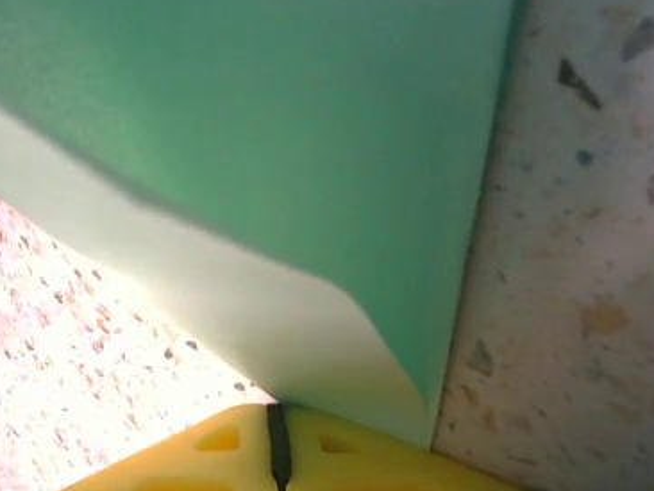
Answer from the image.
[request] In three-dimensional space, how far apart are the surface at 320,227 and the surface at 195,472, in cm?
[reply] roughly 2.9 cm
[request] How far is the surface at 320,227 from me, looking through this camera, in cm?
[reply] roughly 6.5 cm
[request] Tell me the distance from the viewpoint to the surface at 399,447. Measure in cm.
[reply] roughly 7.9 cm
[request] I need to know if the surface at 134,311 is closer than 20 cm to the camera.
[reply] yes
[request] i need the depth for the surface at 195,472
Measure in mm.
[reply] roughly 73 mm
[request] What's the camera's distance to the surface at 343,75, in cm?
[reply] roughly 5.6 cm
